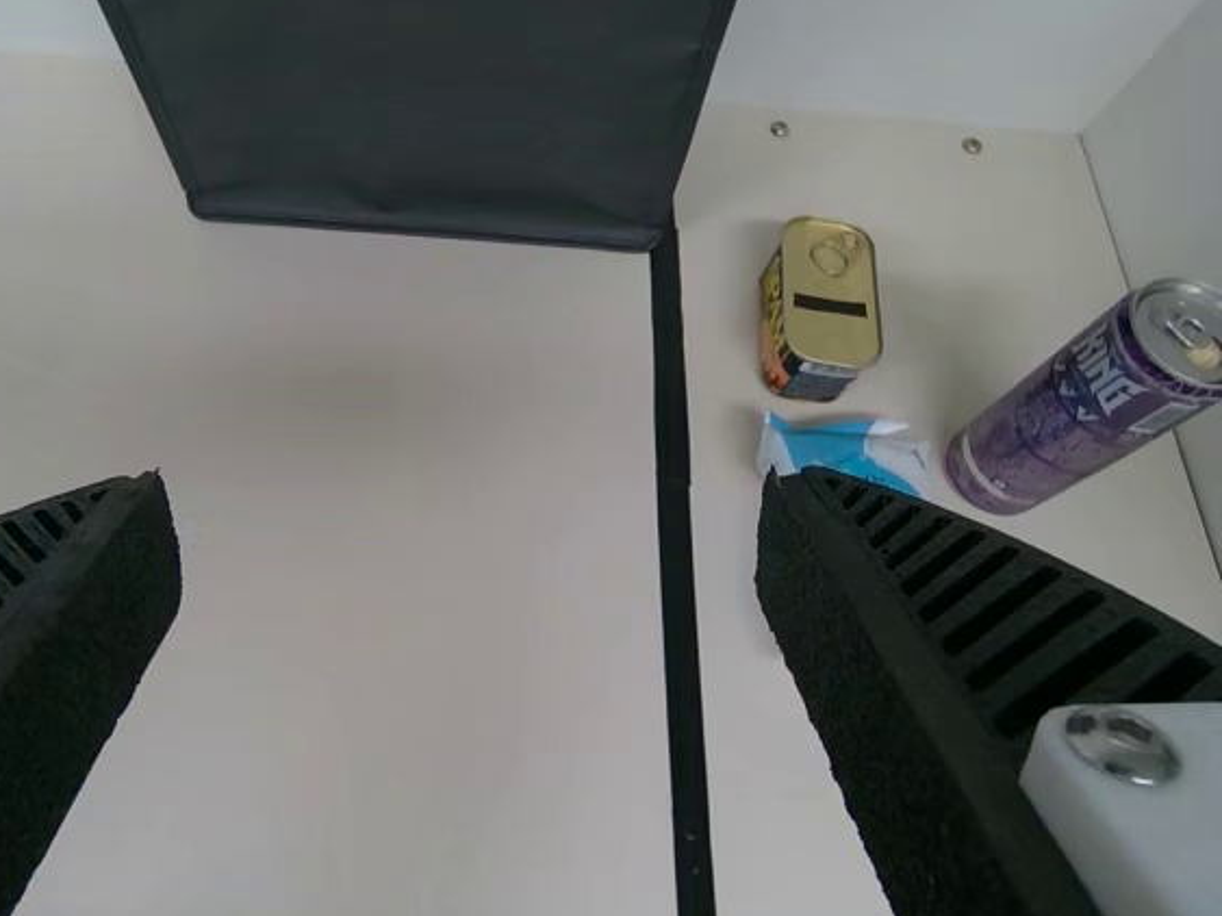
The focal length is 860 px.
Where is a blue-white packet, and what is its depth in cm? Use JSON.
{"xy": [847, 450], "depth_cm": 43.7}
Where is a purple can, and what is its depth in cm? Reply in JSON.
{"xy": [1090, 396], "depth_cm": 37.9}
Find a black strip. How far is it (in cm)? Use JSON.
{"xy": [682, 574], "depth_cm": 45.1}
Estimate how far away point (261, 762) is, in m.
0.396
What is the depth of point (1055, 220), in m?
0.576
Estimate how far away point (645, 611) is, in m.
0.441
